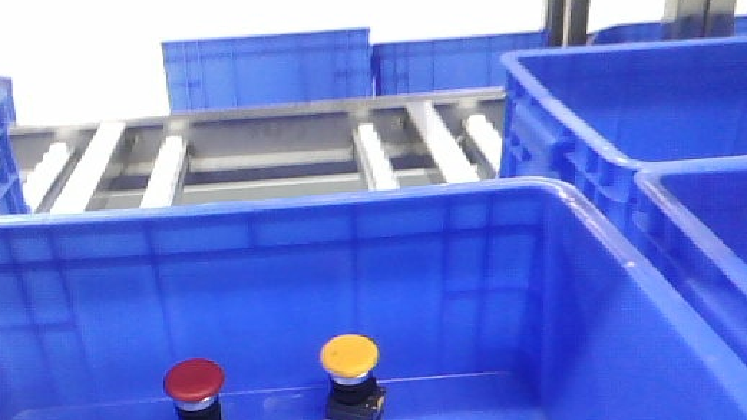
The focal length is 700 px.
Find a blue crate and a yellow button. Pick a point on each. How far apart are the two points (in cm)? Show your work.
Blue crate: at (303, 68), depth ~ 139.2 cm
Yellow button: at (350, 354), depth ~ 45.4 cm
Gap in the image plane ~ 49.3 cm
Depth gap = 139.2 - 45.4 = 93.8 cm
Total distance = sqrt(gap in the image plane**2 + depth gap**2) = sqrt(49.3**2 + 93.8**2) = 106.0 cm
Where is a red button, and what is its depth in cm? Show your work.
Location: (194, 380)
Opposite edges: (165, 380), (222, 380)
Apparent size = 222 - 165 = 57 px
Real size ~ 3.7 cm
Distance from the camera = focal length * real size / apparent size = 700 * 3.7 / 57 = 45.4 cm
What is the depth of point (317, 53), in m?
1.384
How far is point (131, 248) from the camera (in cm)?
47.3
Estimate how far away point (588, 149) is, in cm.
53.0
